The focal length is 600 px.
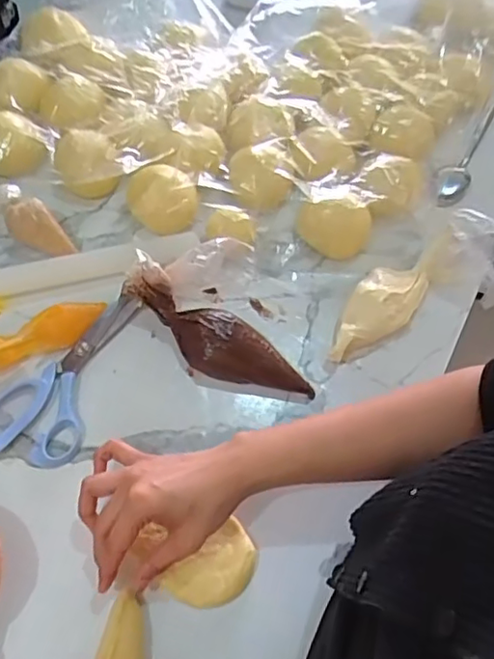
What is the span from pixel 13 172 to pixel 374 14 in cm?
45.7

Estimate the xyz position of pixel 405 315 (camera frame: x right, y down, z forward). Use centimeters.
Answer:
(15.0, -1.3, 58.3)

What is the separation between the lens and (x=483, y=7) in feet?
2.383

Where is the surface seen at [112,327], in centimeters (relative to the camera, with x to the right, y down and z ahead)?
(-12.6, -0.2, 55.4)

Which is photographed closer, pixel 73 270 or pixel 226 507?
pixel 226 507

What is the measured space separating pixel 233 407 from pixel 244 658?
195 mm

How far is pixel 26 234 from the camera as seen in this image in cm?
57.4

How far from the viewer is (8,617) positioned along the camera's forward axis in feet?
1.415

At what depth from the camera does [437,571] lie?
25.6 cm

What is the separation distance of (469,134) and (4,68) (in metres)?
0.534

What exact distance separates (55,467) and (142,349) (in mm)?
129

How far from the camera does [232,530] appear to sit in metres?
0.473

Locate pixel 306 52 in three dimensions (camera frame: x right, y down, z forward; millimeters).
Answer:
(68, -323, 711)

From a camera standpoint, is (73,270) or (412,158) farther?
(412,158)

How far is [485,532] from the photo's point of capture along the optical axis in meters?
0.249

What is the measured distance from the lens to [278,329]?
578 millimetres

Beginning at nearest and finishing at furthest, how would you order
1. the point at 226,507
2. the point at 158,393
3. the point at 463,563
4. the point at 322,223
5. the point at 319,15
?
the point at 463,563 < the point at 226,507 < the point at 158,393 < the point at 322,223 < the point at 319,15

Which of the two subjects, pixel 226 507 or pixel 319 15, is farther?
pixel 319 15

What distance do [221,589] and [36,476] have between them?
6.88 inches

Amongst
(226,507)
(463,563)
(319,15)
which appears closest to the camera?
(463,563)

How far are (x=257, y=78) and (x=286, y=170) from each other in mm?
155

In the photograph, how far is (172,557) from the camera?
0.414m

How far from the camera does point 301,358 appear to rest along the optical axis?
56.6cm
